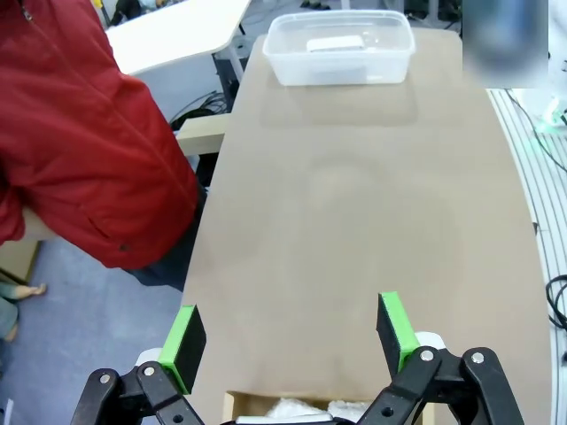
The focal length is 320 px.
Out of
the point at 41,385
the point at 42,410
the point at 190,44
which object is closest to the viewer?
the point at 190,44

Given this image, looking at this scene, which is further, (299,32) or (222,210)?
(299,32)

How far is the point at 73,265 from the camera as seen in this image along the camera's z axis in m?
1.79

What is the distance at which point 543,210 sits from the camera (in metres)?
0.58

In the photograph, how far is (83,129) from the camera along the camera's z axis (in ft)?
1.49

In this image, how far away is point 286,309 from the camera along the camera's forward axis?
1.530ft

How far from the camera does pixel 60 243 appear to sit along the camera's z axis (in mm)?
1910

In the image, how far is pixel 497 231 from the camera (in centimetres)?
45.6

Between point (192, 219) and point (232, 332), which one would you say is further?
point (192, 219)

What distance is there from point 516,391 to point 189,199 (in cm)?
76.5

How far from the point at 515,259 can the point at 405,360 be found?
1.531 ft

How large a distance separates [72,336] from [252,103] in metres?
1.77

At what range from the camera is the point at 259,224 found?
0.55 m

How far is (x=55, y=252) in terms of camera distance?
1.88 m

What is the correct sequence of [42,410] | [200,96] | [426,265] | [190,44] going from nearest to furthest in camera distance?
1. [426,265]
2. [190,44]
3. [42,410]
4. [200,96]

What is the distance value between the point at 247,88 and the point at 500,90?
2.462 ft

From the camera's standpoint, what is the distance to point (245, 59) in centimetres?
157.3

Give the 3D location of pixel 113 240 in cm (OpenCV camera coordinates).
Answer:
(-35.1, 4.6, 59.3)

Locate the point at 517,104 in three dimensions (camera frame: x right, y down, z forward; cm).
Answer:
(68.2, -33.2, 73.3)

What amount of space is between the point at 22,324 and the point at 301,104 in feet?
7.79

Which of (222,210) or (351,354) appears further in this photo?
(222,210)

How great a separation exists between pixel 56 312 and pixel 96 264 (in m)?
0.46

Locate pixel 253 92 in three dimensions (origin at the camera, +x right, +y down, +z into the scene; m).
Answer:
(-0.076, -0.298, 0.726)
